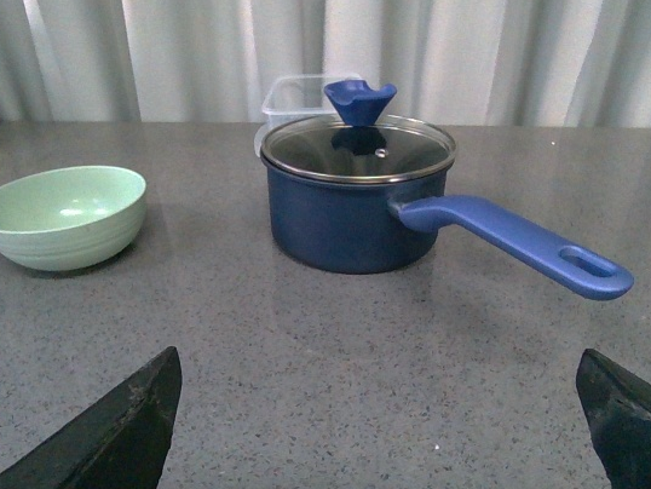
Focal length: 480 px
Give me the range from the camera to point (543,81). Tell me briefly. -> Point (543,81) is at a depth of 76.8 centimeters.
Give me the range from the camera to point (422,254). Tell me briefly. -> Point (422,254) is at a depth of 42.3 centimeters.
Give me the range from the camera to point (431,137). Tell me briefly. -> Point (431,137) is at a depth of 43.8 centimeters.
